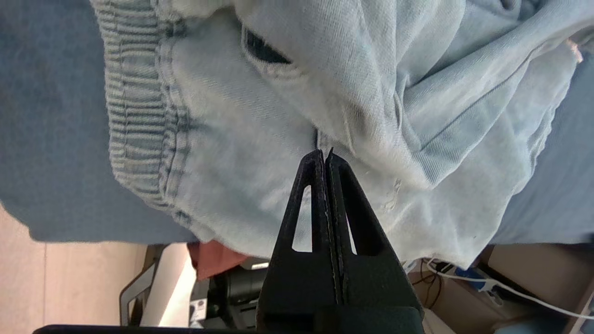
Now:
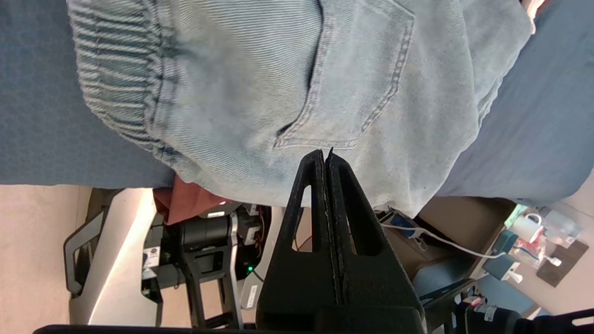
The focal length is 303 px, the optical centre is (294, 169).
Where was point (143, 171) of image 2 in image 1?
[171, 230]
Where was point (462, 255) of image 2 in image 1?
[550, 315]
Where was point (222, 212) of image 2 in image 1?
[267, 263]
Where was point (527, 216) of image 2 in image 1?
out of view
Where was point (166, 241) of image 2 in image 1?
[214, 293]
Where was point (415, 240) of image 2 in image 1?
[486, 293]
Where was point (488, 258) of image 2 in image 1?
[586, 318]
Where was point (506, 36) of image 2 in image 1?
[547, 71]
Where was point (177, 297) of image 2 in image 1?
out of view
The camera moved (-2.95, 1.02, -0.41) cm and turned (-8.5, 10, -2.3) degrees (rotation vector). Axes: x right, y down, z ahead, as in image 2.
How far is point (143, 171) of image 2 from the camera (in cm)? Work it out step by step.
Same point in image 1: (171, 230)
Lens distortion: small
Corrected for the turn = (171, 230) rotated by (8.5, -10, 2.3) degrees = (105, 181)
Shift in x = 105 - 143 = -38 px
Pixels from centre = 105 - 294 = -189 px
Depth = (focal length · move right - pixels from centre · move ahead) / shift = (303 · (-2.95) - (-189) · (-0.41)) / (-38) = (-893.85 - 77.49) / (-38) = -971.34 / (-38) = 25.6 cm
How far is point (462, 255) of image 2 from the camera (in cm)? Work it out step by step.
Same point in image 1: (550, 315)
Lens distortion: small
Corrected for the turn = (550, 315) rotated by (8.5, -10, 2.3) degrees = (456, 258)
Shift in x = 456 - 462 = -6 px, too small to triangulate
Depth ≈ 134.5 cm
